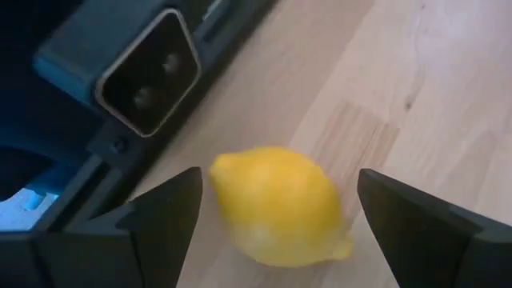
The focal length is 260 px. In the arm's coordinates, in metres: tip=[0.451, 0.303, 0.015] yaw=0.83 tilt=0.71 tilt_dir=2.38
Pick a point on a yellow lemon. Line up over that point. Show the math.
Yellow lemon: pixel (280, 203)
Where the gripper would land: (281, 188)
Gap right in the picture ~ -0.003 m
Gap up in the picture ~ -0.009 m
Picture right, in the arm's axes = (cos(yaw), sin(yaw)) = (cos(0.83), sin(0.83)) = (0.675, 0.738)
Picture up, in the arm's axes = (-sin(yaw), cos(yaw)) = (-0.738, 0.675)
Move = gap right * picture right + gap up * picture up = -0.003 * (0.675, 0.738) + (-0.009) * (-0.738, 0.675) = (0.005, -0.008) m
Target = tip + move = (0.451, 0.303) + (0.005, -0.008) = (0.456, 0.295) m
Length of the move = sqrt(0.005**2 + (-0.008)**2) = 0.009 m
Lined up before the move (within 0.02 m)? 0.009 < 0.02, so yes
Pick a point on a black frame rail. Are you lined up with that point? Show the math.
Black frame rail: pixel (214, 58)
Where the gripper would land: (281, 188)
Gap right in the picture ~ -0.032 m
Gap up in the picture ~ 0.069 m
Picture right, in the arm's axes = (cos(yaw), sin(yaw)) = (cos(0.83), sin(0.83)) = (0.675, 0.738)
Picture up, in the arm's axes = (-sin(yaw), cos(yaw)) = (-0.738, 0.675)
Move = gap right * picture right + gap up * picture up = -0.032 * (0.675, 0.738) + 0.069 * (-0.738, 0.675) = (-0.073, 0.023) m
Target = tip + move = (0.451, 0.303) + (-0.073, 0.023) = (0.378, 0.326) m
Length of the move = sqrt((-0.073)**2 + 0.023**2) = 0.077 m
Lined up (within 0.02 m)? 0.077 >= 0.02, so no
